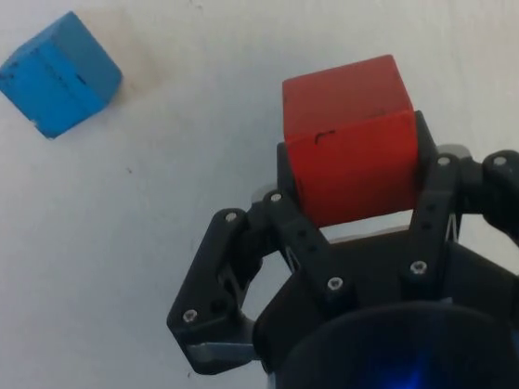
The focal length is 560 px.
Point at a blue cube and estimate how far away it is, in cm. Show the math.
Location: (57, 74)
Edges: (20, 111), (101, 45)
Span in the image = sqrt((101 - 20)^2 + (111 - 45)^2) = 104 px
True span: about 6.7 cm
Distance from the camera = focal length * true span / span in the image = 560 * 6.7 / 104 = 36.1 cm
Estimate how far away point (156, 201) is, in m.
0.457
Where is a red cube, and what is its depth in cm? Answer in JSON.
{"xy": [350, 135], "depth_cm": 18.8}
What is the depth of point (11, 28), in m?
0.367
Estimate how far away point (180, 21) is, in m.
0.369
